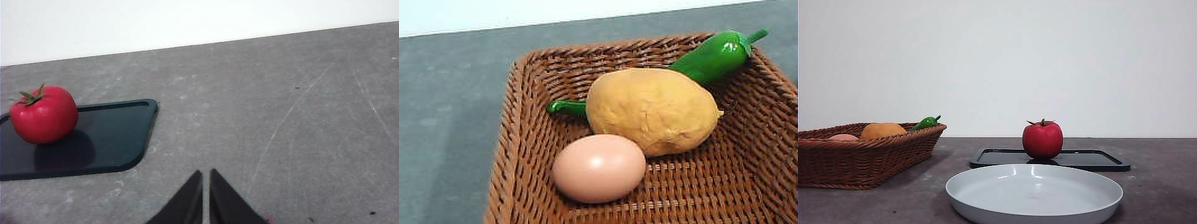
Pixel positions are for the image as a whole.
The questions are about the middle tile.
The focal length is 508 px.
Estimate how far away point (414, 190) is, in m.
0.376
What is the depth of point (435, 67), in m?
0.584
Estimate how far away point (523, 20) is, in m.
0.690
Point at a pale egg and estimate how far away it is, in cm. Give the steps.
Pixel: (599, 168)
Edges: (552, 169), (644, 169)
Apparent size = 644 − 552 = 92 px
Actual size ≈ 5.8 cm
Depth = focal length × actual size / apparent size = 508 × 5.8 / 92 = 32.0 cm
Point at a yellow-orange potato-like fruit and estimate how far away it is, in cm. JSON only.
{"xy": [655, 109], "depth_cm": 33.6}
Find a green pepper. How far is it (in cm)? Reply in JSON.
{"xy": [711, 57], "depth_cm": 38.7}
